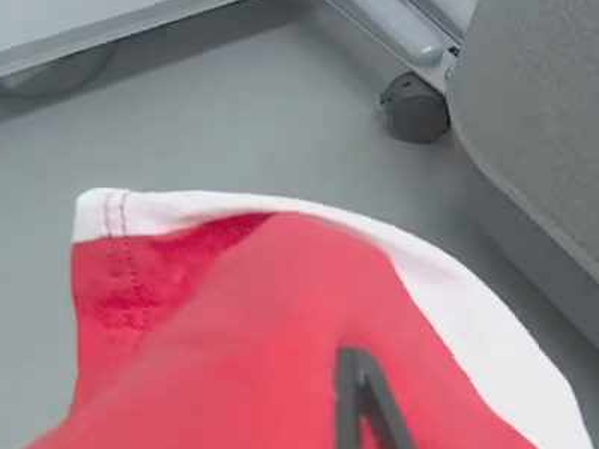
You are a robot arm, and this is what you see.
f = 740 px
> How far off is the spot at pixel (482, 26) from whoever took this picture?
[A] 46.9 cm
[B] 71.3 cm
A
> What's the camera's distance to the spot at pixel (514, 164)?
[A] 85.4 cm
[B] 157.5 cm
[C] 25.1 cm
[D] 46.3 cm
D
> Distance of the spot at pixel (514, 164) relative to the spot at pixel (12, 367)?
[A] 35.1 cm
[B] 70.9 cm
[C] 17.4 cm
A
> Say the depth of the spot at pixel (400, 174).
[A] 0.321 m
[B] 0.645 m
B
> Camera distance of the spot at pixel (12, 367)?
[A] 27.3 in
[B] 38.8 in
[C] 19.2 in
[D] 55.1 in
C
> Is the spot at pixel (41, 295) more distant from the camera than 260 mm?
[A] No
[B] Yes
B
